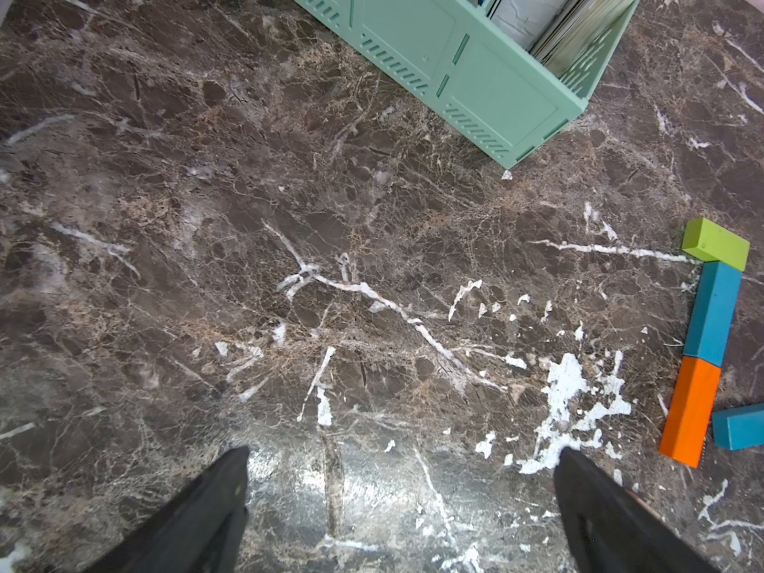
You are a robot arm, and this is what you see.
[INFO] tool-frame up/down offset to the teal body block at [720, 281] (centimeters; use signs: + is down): 4.5
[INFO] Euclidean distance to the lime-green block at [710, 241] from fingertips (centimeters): 37.0
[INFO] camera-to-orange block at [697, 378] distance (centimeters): 29.2
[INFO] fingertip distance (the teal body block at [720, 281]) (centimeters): 37.0
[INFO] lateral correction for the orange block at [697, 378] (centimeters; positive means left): -27.0
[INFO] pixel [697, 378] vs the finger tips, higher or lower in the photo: higher
